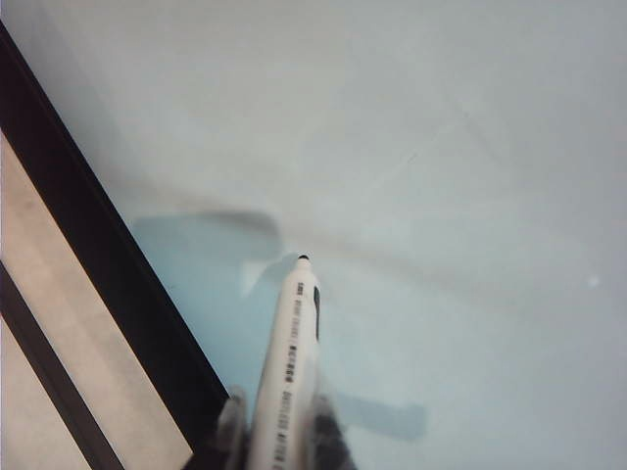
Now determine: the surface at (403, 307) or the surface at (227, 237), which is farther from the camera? the surface at (227, 237)
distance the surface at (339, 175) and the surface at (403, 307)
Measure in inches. 2.3 in
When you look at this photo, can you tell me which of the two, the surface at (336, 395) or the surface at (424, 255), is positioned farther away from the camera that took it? the surface at (336, 395)
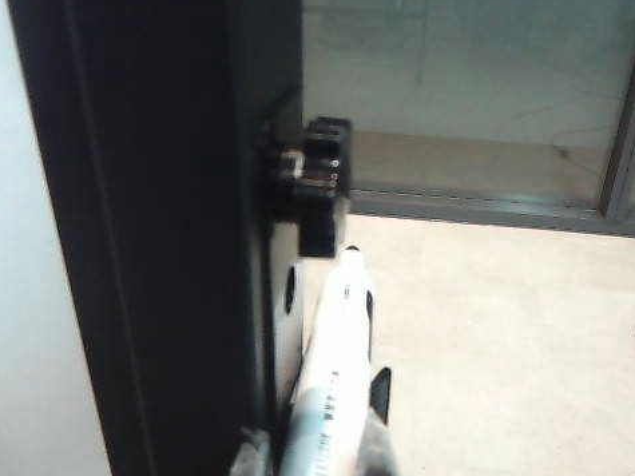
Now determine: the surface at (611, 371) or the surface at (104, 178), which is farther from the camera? the surface at (611, 371)
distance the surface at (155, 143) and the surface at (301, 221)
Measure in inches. 1.0 in
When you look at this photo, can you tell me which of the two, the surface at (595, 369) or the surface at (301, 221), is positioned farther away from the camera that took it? the surface at (595, 369)
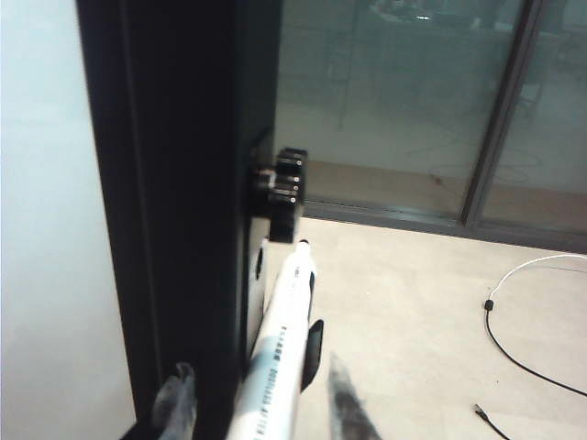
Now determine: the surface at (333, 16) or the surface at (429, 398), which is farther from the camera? the surface at (333, 16)
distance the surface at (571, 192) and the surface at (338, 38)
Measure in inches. 46.5 in
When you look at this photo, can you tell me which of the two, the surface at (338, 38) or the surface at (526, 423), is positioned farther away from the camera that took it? the surface at (338, 38)
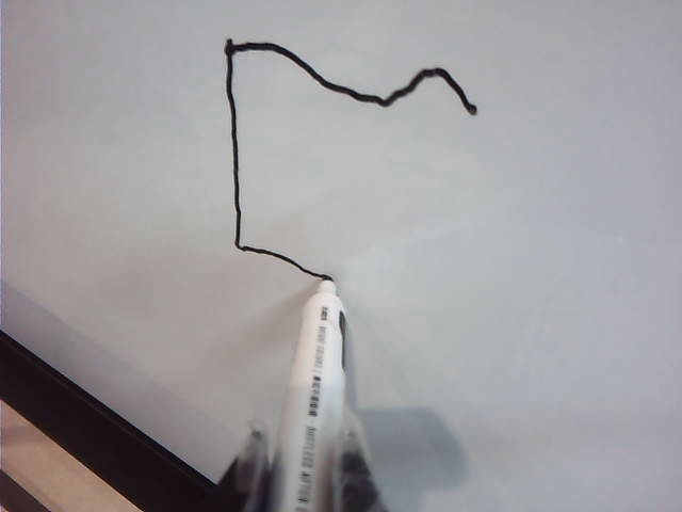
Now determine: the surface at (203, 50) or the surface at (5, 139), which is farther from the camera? the surface at (5, 139)
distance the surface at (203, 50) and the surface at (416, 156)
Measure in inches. 3.4 in
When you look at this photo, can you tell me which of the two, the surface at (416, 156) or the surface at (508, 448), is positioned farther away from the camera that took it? the surface at (508, 448)
